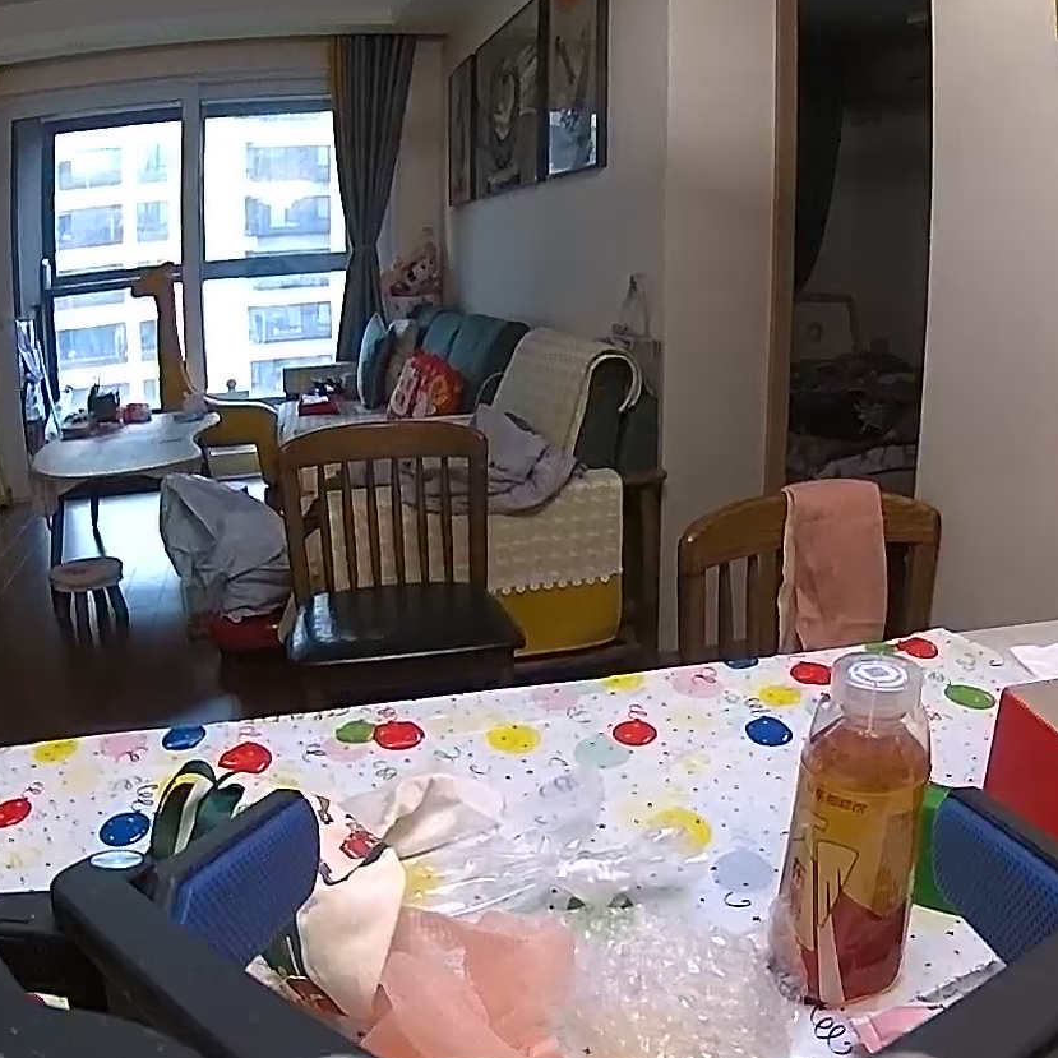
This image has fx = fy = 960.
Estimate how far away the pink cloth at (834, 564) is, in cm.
144.0
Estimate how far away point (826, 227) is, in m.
4.600
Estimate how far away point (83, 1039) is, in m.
0.056
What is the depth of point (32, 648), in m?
2.625
